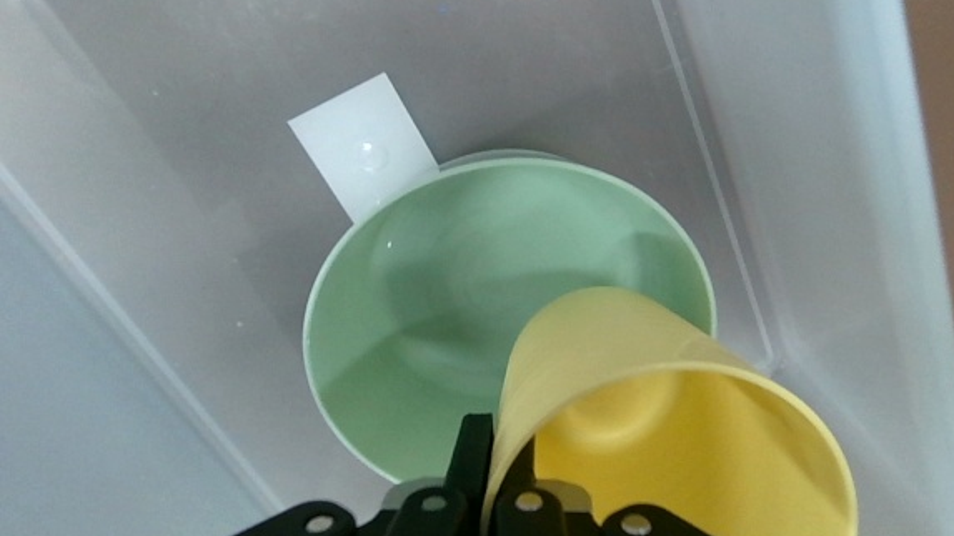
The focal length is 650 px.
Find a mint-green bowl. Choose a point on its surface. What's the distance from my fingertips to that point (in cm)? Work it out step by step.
Where the fingertips would meet: at (497, 452), depth ≈ 16.4 cm
Mint-green bowl: at (483, 302), depth ≈ 23.4 cm
Ahead = object depth - fingertip depth = 23.4 - 16.4 = 7.0 cm
Right of the fingertips ≈ -0.9 cm
Down from the fingertips ≈ -2.8 cm
Total distance = √(ahead² + right² + down²) = √(7.0² + (-0.9)² + (-2.8)²) = 7.6 cm
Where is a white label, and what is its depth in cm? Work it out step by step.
Position in the image: (357, 143)
Edges: (336, 97), (395, 195)
Apparent size = √((395 - 336)² + (195 - 97)²) = 114 px
Actual size ≈ 3.7 cm
Depth = focal length · actual size / apparent size = 650 · 3.7 / 114 = 21.1 cm
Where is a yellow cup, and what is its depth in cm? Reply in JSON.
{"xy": [700, 451], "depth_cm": 19.1}
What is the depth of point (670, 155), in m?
0.223
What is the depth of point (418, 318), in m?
0.231
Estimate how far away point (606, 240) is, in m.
0.224
